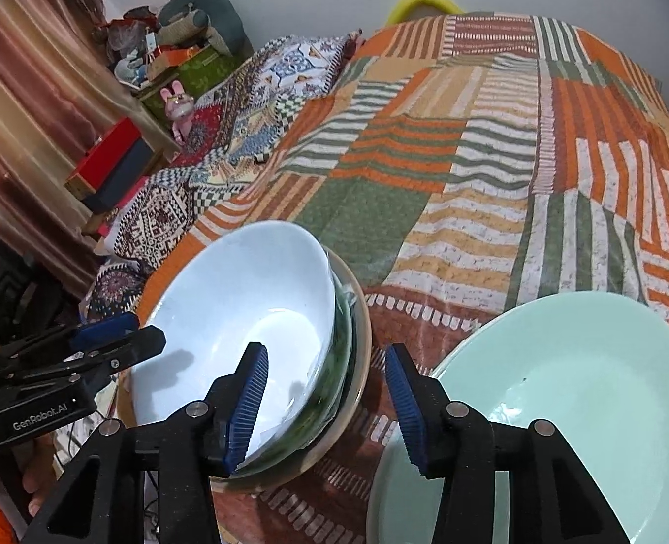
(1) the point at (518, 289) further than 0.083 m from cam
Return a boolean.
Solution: true
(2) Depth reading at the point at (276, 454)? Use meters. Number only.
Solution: 0.104
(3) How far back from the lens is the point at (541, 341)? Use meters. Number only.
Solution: 0.119
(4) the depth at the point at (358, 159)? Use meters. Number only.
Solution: 0.291
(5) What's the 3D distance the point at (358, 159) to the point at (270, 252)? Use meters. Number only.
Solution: 0.163
